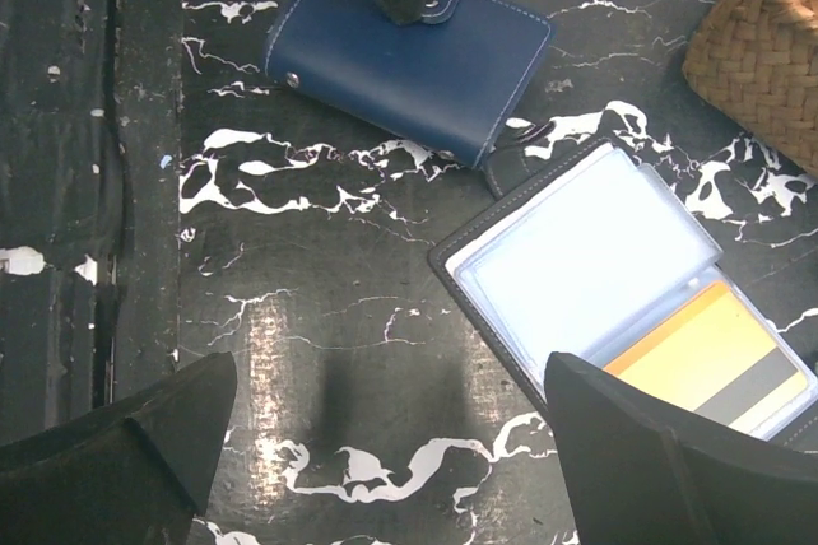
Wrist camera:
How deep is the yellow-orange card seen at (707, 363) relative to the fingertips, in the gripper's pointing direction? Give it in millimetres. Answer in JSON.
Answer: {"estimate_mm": 41}
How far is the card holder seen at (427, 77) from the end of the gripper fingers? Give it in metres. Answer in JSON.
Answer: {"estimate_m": 0.14}
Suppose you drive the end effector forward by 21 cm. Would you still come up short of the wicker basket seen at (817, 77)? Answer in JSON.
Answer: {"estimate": false}
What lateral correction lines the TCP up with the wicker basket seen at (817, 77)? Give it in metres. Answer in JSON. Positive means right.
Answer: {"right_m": 0.16}
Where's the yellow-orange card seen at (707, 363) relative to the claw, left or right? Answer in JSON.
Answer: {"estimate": "right"}
